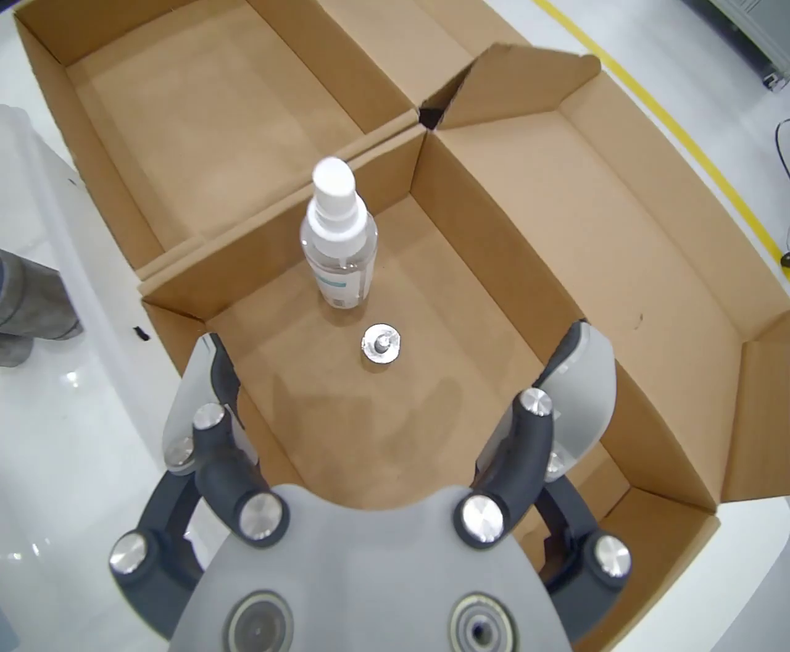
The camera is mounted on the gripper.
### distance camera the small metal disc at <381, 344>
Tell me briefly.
Measured from the camera, the small metal disc at <381, 344> is 18.7 centimetres away.

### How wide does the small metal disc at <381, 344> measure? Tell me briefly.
In reality, the small metal disc at <381, 344> is 2.5 centimetres wide.

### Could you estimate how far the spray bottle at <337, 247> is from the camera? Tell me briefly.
The range from the camera to the spray bottle at <337, 247> is 13.3 centimetres.

